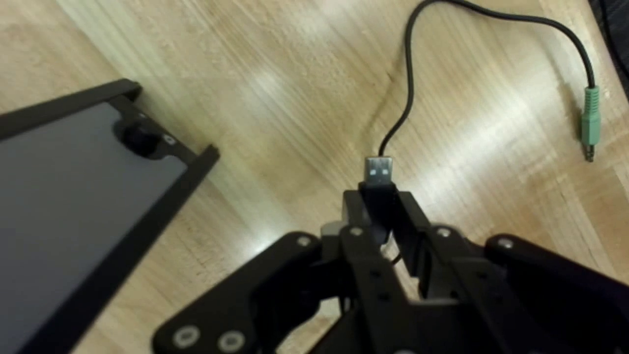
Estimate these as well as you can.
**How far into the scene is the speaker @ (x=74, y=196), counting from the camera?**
11.4 cm.

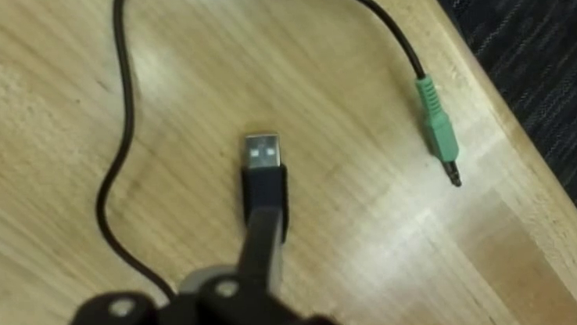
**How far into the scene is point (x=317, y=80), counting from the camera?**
21.2 cm.

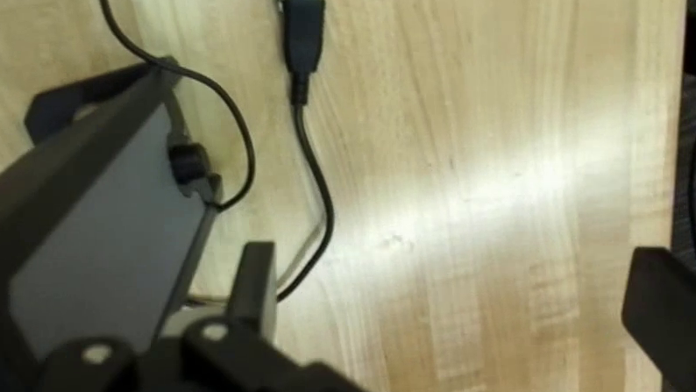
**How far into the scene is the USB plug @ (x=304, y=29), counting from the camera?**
25.9 cm.

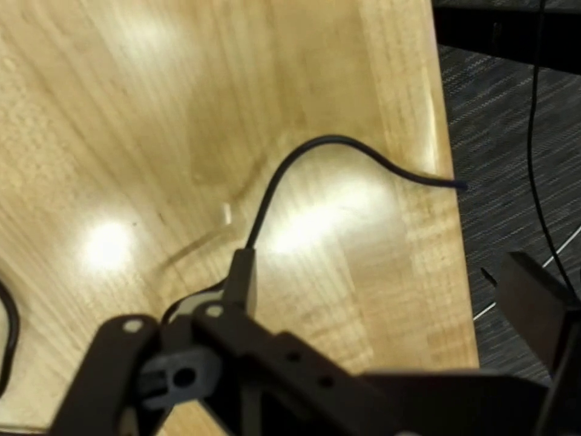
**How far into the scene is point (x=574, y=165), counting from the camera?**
137.2 cm.

